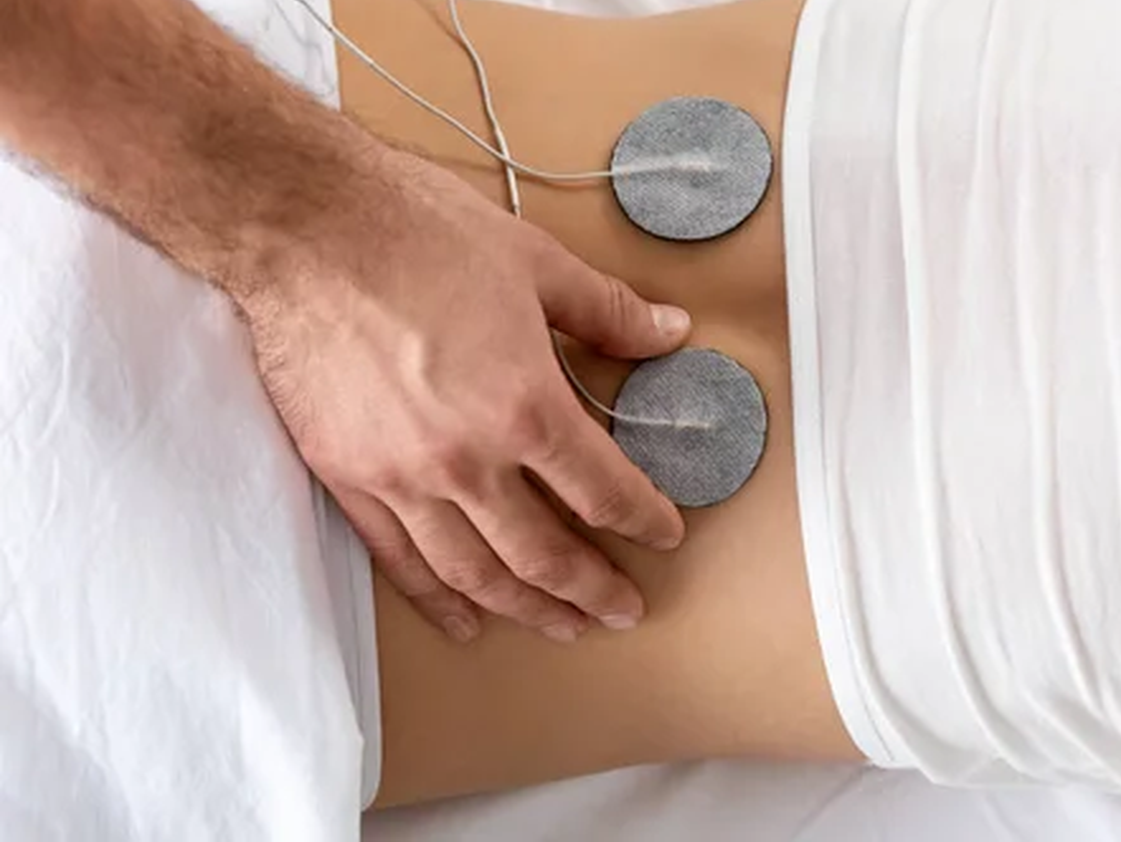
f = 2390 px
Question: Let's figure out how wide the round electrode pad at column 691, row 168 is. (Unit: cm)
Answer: 5.3 centimeters, roughly.

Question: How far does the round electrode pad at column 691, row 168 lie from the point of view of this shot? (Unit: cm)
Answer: Around 79.1 centimeters.

